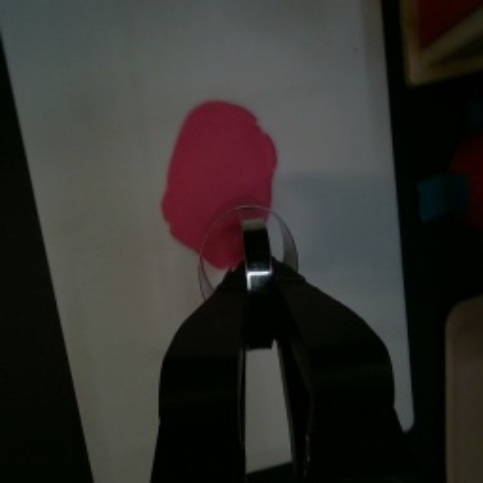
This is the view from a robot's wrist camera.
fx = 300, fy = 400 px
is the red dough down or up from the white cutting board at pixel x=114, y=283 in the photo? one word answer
Up
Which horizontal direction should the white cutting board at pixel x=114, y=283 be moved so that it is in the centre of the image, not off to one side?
Right
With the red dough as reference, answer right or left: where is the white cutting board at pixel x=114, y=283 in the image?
Left
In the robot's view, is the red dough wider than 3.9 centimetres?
Yes
